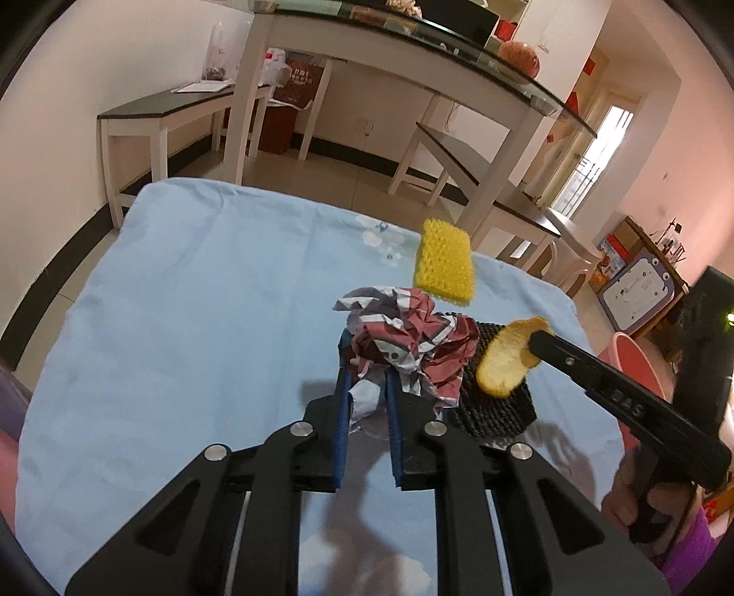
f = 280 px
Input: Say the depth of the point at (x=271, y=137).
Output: 139.3 centimetres
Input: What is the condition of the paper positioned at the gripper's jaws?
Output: Crumpled into a wad
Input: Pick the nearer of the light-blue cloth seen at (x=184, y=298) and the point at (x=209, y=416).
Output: the point at (x=209, y=416)
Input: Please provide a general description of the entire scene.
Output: A black gripper reaches over a surface covered with a light-blue cloth, where several small items are gathered, including a yellow sponge-like object and a dark textured cloth. At the right, a hand holds a second black device near a curved, yellowish piece. Behind the surface, a glass-topped table and benches stand on a tiled floor in an indoor room.
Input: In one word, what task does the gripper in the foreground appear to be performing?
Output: Grasping
